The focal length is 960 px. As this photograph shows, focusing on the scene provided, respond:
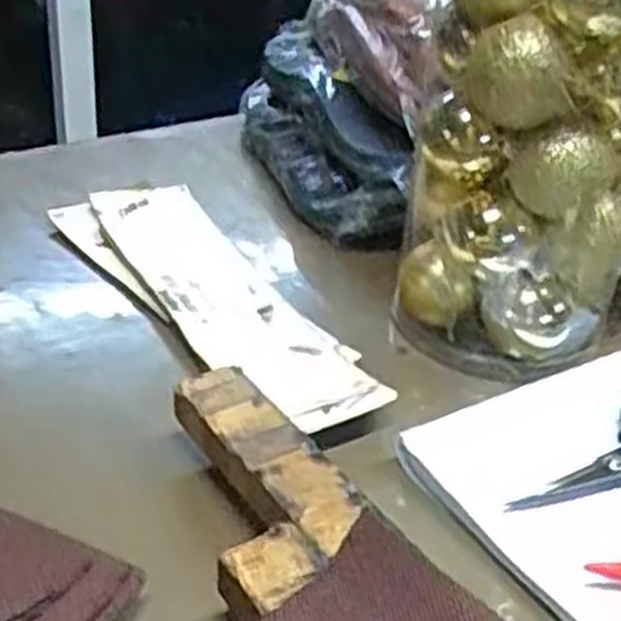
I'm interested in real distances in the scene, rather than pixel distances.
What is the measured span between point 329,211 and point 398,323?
113mm

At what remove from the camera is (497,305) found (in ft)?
1.887

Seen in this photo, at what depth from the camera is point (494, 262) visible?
21.99 inches

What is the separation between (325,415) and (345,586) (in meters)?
0.160

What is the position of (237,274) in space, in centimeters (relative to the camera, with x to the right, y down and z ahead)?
(-4.9, -2.4, 65.6)

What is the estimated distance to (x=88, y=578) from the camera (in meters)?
0.406

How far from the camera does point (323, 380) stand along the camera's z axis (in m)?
0.550

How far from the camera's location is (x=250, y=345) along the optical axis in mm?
595

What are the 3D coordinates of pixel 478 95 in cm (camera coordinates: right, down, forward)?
(9.0, -11.5, 52.1)

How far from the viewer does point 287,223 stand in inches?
28.80

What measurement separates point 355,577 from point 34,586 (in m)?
0.139

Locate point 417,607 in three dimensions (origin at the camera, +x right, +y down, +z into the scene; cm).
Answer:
(3.9, 11.0, 35.2)

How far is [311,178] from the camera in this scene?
74.3cm

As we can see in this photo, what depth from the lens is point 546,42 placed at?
0.488 m

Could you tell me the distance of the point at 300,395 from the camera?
1.763 ft

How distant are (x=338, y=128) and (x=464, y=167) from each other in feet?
0.597

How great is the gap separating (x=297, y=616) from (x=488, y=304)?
265 millimetres
